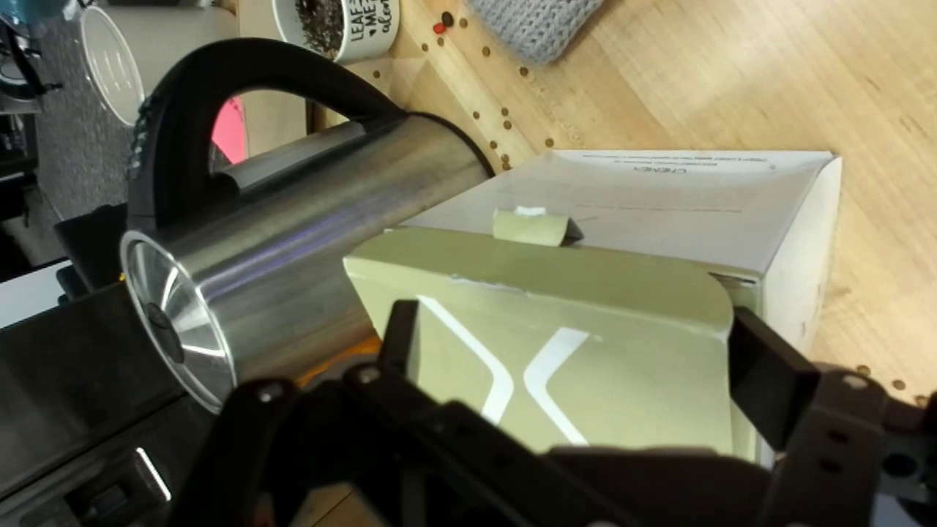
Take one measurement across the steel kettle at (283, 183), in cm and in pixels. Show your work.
Actual size ~ 21.8 cm
Edges: (159, 349), (362, 79)
Size in pixels = sqrt((362 - 159)**2 + (349 - 79)**2) = 338 px
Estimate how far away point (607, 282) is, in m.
0.17
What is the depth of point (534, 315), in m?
0.18
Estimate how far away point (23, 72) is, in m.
3.85
